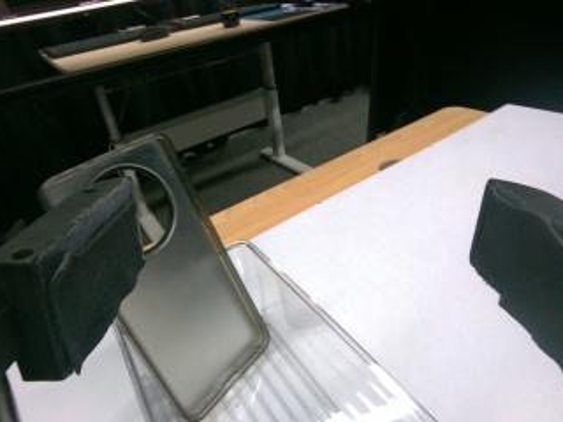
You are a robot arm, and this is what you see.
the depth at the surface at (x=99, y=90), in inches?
~54.0 inches
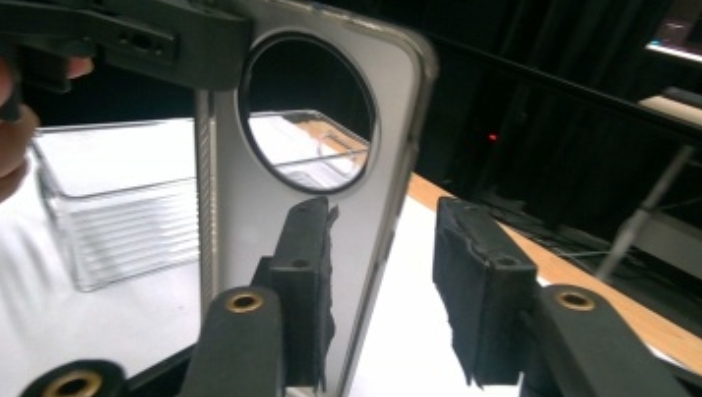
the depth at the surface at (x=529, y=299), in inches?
~2.8 inches
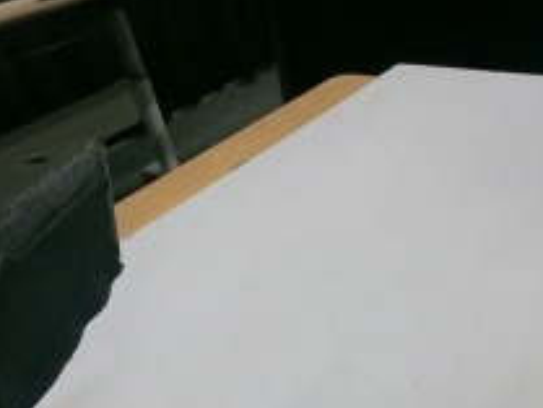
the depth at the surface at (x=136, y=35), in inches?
~89.2 inches
